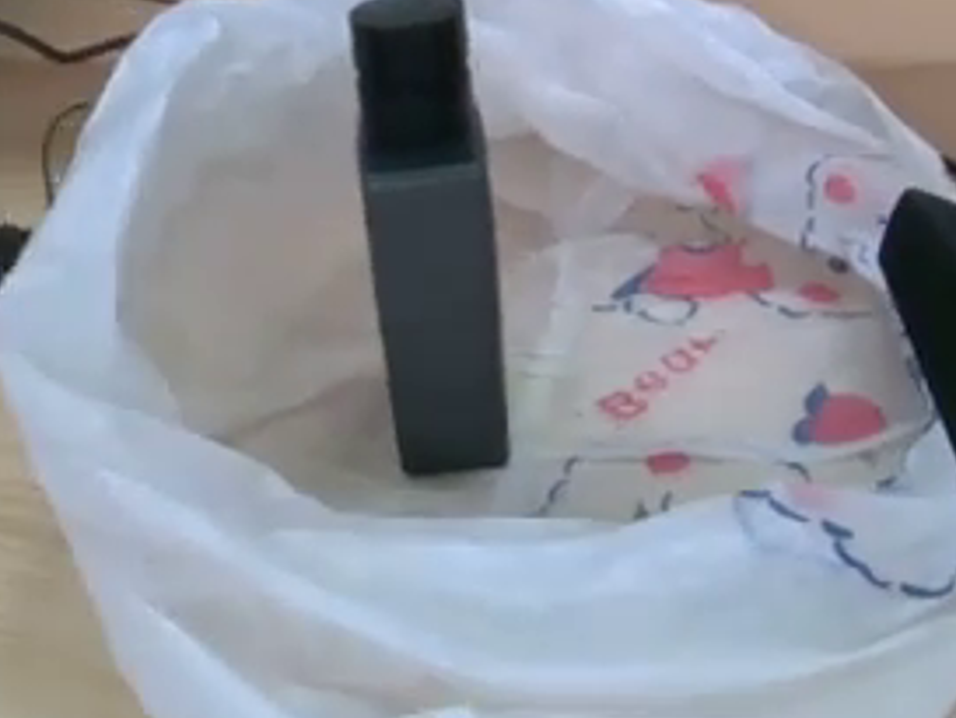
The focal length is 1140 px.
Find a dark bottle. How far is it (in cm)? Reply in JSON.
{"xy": [432, 264], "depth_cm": 31.2}
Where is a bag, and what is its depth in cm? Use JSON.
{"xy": [299, 667], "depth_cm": 24.9}
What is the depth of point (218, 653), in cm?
25.3
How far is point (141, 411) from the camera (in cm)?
28.1
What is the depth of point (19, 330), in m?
0.271
